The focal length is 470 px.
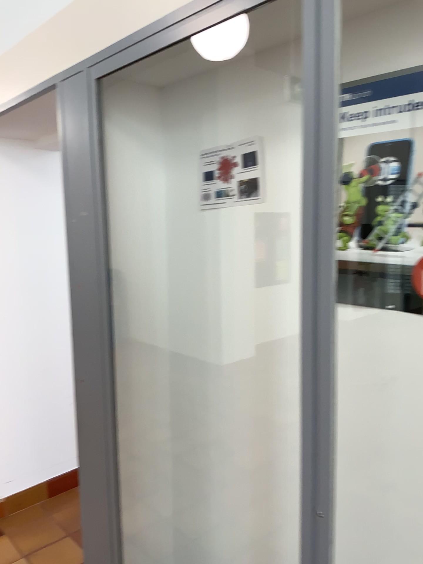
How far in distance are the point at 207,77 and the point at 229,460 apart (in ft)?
4.59

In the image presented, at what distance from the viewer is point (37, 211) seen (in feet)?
8.93

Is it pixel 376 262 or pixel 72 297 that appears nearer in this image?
pixel 376 262

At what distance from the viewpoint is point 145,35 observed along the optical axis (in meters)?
1.27

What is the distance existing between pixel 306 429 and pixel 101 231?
968 mm

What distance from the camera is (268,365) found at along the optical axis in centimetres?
158

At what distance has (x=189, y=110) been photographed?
1743 mm

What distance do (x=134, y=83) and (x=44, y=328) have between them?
5.49 ft

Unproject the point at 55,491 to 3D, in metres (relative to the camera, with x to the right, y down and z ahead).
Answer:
(-0.96, 1.33, 2.90)

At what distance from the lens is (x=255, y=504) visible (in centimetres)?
167

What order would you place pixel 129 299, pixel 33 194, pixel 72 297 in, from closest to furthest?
pixel 72 297, pixel 129 299, pixel 33 194

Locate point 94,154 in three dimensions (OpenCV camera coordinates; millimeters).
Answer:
(-382, -401, 1547)

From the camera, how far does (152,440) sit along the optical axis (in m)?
1.89

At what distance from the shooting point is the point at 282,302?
1.50 meters

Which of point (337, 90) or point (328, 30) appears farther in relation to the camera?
point (337, 90)

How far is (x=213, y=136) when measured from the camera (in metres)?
1.67

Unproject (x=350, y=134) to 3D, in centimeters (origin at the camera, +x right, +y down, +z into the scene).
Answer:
(38, -38, 126)

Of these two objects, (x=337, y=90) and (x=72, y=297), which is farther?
(x=72, y=297)

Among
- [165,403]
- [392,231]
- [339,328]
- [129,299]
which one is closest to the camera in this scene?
[392,231]

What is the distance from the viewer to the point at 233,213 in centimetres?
163

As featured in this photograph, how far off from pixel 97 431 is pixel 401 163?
1337mm

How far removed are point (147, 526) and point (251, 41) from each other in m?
1.83

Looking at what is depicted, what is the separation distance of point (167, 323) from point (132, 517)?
2.42 feet
